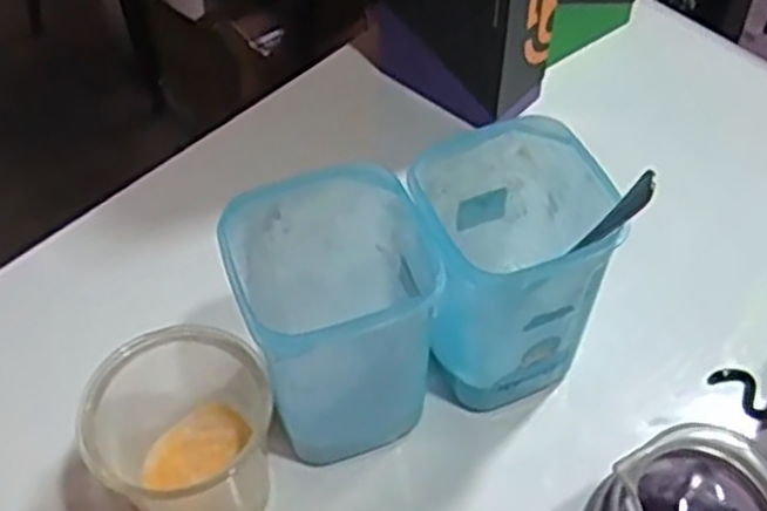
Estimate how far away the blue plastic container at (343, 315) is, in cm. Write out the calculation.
Opposite edges: (294, 176), (394, 440)
Physical span ≈ 15.5 cm
Apparent span = sqrt((394 - 294)^2 + (440 - 176)^2) = 282 px
Focal length ≈ 930 px
Distance = focal length * physical span / apparent span = 930 * 15.5 / 282 = 51.1 cm
